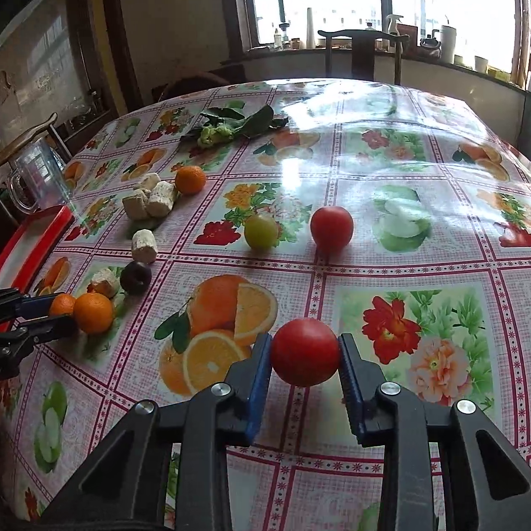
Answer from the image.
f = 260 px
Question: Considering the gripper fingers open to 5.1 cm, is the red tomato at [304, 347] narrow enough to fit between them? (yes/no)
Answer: yes

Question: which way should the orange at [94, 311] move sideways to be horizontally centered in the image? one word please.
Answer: right

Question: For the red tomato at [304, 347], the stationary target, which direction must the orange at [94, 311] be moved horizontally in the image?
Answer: right

